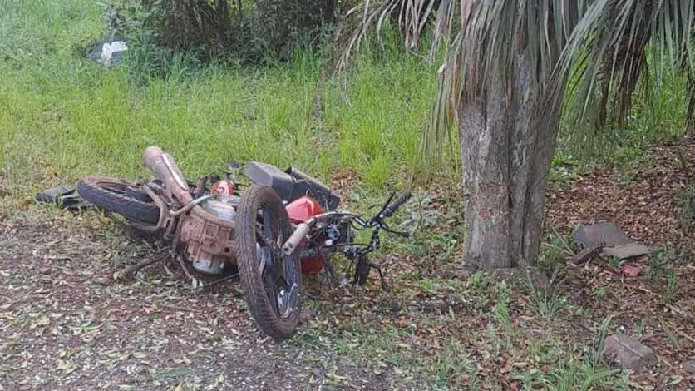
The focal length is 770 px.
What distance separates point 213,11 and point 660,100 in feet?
10.9

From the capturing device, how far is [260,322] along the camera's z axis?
244cm

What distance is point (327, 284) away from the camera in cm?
299

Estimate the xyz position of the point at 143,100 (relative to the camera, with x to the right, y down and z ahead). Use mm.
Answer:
(-1382, -645, 5223)

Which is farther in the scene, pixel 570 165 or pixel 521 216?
pixel 570 165

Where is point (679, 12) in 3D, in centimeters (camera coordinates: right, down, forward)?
(82, -45, 189)

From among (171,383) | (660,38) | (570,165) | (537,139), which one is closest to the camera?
(660,38)

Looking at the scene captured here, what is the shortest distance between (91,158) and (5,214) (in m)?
0.89

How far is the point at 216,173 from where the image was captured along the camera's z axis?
14.0ft

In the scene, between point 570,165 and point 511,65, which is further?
point 570,165

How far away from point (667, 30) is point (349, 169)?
265cm

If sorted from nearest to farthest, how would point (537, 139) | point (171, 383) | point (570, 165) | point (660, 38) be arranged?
point (660, 38) → point (171, 383) → point (537, 139) → point (570, 165)

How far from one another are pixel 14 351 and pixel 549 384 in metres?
1.68

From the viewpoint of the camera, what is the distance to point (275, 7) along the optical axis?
577 centimetres

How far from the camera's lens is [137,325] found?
261 centimetres

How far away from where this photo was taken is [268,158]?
4434 millimetres

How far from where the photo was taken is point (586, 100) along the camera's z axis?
2.06 m

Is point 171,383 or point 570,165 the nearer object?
point 171,383

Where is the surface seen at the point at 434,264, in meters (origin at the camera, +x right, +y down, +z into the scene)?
(0.38, 0.31, 3.40)

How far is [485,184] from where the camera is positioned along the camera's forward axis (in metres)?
3.06

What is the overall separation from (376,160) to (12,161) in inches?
78.3

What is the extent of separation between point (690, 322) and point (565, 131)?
100cm

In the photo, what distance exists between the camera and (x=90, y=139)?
4.57 meters
